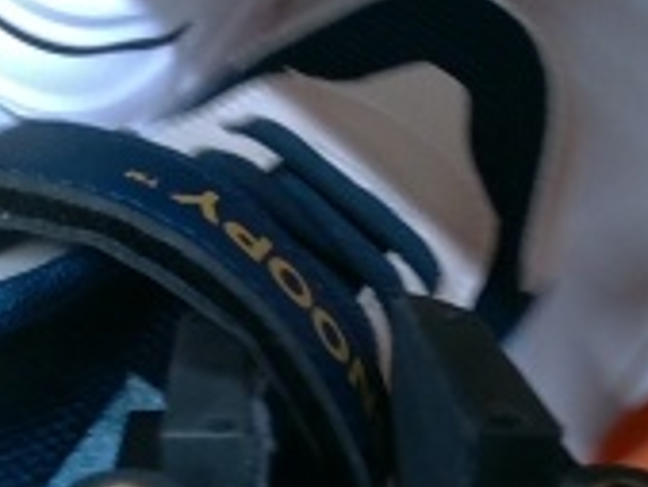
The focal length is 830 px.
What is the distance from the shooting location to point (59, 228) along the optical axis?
0.301ft

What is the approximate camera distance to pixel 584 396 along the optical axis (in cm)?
20.9

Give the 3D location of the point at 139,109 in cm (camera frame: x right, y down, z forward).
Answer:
(-4.4, -3.2, 19.8)

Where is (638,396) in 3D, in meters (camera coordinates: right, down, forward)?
(0.078, 0.039, 0.212)

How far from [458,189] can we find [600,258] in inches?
1.66

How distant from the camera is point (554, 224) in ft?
0.75

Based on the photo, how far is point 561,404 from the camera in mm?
206

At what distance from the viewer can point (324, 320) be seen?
98 millimetres

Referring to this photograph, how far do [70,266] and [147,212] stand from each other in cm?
1.4

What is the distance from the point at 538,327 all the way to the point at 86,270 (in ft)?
0.47

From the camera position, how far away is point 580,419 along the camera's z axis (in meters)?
0.20

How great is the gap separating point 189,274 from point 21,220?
0.067 feet

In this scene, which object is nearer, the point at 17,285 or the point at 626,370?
the point at 17,285

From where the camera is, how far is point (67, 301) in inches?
3.91

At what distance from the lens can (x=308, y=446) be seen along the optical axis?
9.4 centimetres

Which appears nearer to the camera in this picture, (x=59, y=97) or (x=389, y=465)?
(x=389, y=465)

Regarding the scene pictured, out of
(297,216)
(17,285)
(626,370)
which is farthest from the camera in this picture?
(626,370)

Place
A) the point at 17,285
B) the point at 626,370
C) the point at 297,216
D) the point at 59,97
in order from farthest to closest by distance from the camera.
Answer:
the point at 626,370 > the point at 59,97 > the point at 297,216 > the point at 17,285

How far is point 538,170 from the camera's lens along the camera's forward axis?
0.23 m

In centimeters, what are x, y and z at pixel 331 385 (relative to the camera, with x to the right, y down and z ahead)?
(0.1, 1.6, 9.3)

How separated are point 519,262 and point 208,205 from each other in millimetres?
140

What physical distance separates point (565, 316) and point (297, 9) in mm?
106

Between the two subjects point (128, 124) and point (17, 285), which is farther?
point (128, 124)
